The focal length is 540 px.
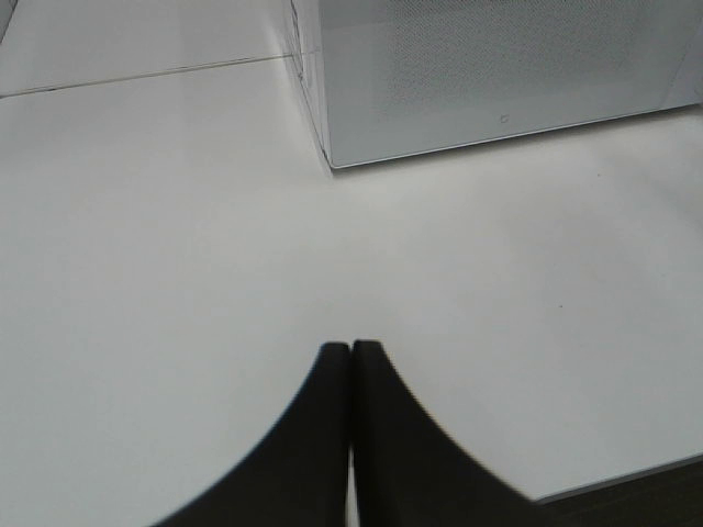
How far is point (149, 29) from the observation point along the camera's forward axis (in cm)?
70.8

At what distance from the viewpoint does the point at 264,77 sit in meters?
0.63

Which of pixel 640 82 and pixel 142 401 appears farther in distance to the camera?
pixel 640 82

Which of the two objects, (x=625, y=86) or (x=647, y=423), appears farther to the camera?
(x=625, y=86)

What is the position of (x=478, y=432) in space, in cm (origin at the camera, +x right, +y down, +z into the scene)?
(8.3, 12.4, 35.2)

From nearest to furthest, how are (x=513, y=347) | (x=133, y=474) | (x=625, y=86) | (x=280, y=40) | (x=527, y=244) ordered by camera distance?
(x=133, y=474)
(x=513, y=347)
(x=527, y=244)
(x=625, y=86)
(x=280, y=40)

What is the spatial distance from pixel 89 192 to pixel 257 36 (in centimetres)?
30.0

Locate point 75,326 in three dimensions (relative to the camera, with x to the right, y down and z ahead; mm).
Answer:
(-209, 66, 417)

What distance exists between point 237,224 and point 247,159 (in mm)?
86

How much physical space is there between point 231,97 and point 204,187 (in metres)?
0.14

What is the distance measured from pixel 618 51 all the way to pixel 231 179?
1.197ft

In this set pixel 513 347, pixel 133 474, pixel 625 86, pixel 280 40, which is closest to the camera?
pixel 133 474

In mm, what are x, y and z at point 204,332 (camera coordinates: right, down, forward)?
(-109, 70, 409)

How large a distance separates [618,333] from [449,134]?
0.22 m

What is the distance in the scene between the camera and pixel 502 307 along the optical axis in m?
0.41

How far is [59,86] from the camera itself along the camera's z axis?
0.63 m

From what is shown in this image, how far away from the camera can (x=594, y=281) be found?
42.3 centimetres

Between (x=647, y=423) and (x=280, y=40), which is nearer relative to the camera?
(x=647, y=423)

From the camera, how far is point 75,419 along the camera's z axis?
368 mm

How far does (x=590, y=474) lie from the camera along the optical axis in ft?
1.09

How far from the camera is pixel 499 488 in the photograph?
6.7 centimetres

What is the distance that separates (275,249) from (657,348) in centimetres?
29.6

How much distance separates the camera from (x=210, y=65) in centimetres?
64.6
